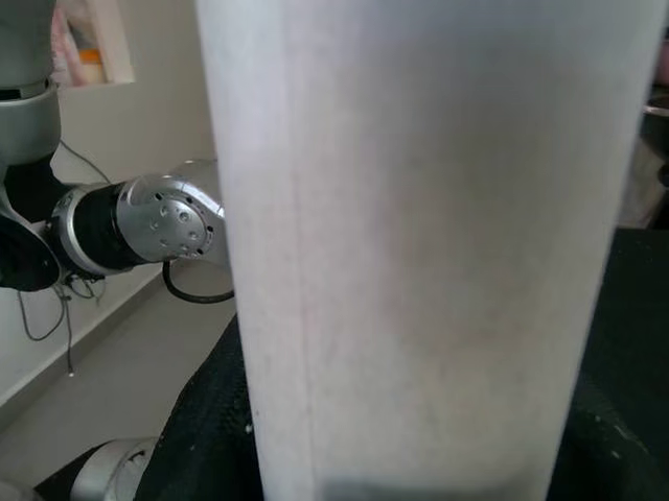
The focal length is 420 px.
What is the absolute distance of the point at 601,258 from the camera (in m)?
0.05

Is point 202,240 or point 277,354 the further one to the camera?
point 202,240

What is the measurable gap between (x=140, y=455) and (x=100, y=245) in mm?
230

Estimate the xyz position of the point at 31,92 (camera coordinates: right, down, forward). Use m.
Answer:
(-0.190, -0.096, 0.265)

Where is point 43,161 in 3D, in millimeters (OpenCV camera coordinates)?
(-205, -59, 296)

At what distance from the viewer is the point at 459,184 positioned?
44 mm

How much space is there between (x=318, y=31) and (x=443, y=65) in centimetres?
1.3

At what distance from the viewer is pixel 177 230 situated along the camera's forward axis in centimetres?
27.0

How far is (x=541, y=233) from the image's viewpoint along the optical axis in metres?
0.05

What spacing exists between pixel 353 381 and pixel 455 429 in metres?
0.01

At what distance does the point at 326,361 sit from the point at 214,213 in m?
0.23

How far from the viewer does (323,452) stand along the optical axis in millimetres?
55

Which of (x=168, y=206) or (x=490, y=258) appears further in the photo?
(x=168, y=206)

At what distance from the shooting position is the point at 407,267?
0.154ft

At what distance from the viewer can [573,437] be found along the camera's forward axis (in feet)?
0.20

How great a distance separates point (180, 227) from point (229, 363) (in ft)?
0.72

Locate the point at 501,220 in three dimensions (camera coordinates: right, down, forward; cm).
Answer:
(1.8, -0.3, 4.5)

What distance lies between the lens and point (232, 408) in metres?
0.06

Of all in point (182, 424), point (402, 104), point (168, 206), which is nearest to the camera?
point (402, 104)

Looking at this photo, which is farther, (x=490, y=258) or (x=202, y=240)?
(x=202, y=240)

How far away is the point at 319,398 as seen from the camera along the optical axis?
5.3 cm

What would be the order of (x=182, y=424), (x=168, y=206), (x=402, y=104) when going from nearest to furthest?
(x=402, y=104)
(x=182, y=424)
(x=168, y=206)
